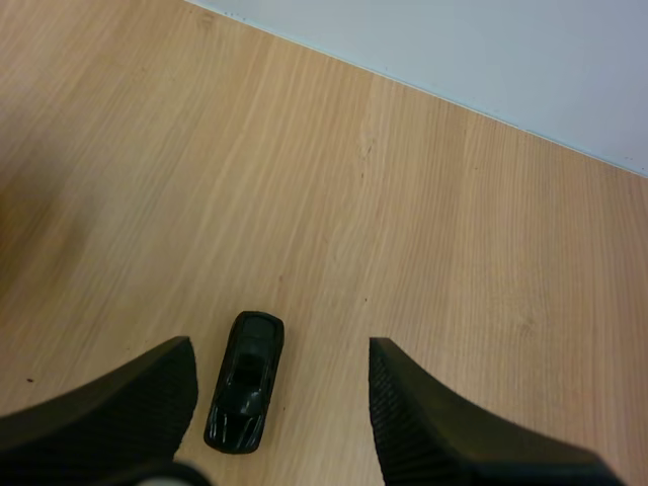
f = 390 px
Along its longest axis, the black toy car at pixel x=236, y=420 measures 6.6 centimetres.
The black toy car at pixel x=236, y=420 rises 2.1 centimetres from the table.
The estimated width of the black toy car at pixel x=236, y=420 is 2.6 centimetres.
